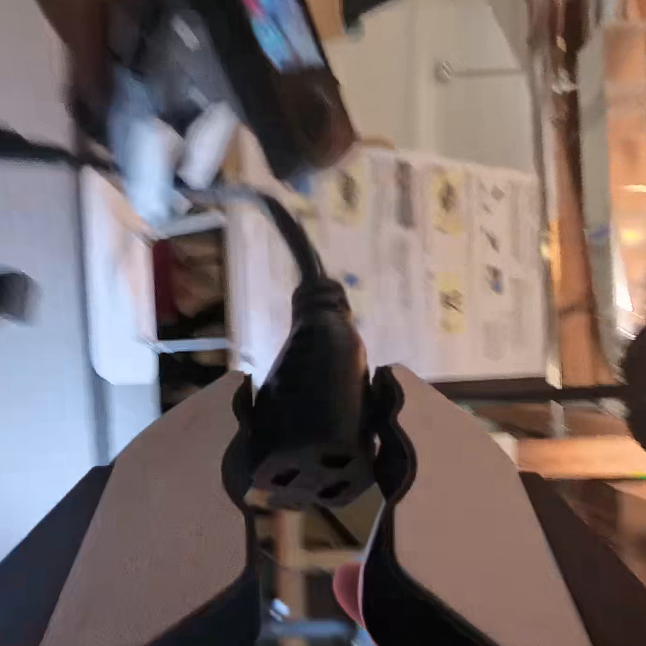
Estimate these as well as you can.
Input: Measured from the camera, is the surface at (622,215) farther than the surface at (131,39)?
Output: Yes.
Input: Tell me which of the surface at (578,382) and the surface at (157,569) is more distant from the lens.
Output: surface at (578,382)
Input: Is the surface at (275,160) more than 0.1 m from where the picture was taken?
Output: Yes.
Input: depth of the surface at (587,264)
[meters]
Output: 4.62
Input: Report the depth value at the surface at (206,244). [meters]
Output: 2.30
